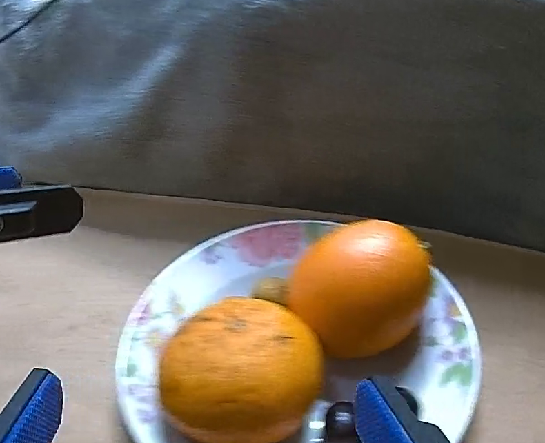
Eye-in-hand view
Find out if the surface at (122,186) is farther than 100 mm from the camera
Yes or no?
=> Yes.
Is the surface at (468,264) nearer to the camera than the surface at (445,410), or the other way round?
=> surface at (445,410)
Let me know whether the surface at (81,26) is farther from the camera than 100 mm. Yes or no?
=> Yes.
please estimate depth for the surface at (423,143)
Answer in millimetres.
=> 239
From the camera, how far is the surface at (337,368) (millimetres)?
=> 210
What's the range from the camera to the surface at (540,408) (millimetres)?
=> 181
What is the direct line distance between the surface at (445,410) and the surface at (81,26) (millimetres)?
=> 318
